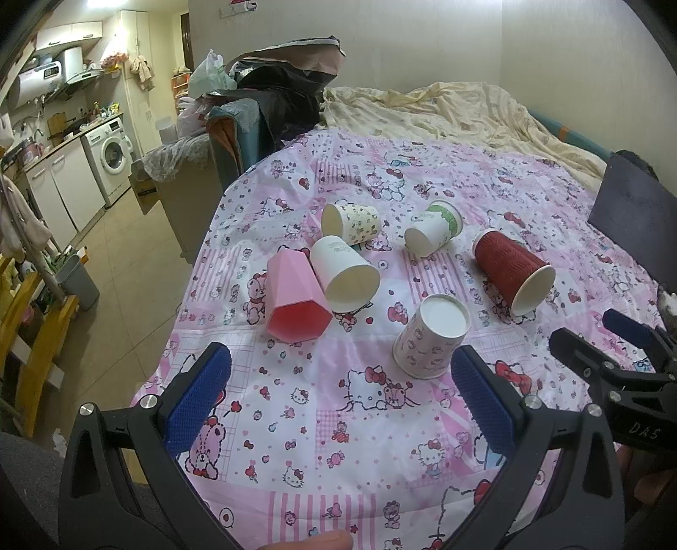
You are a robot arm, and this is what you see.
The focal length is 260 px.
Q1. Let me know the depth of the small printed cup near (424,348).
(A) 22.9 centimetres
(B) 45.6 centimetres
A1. (A)

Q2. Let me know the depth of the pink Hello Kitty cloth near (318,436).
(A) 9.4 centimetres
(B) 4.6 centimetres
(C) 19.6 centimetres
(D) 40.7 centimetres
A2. (C)

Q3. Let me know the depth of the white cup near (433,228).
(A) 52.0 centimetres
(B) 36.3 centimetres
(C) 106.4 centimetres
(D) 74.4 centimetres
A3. (B)

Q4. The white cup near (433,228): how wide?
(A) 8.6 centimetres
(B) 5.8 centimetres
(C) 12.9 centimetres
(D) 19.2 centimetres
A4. (B)

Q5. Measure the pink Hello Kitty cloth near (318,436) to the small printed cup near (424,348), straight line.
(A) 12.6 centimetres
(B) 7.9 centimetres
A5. (A)

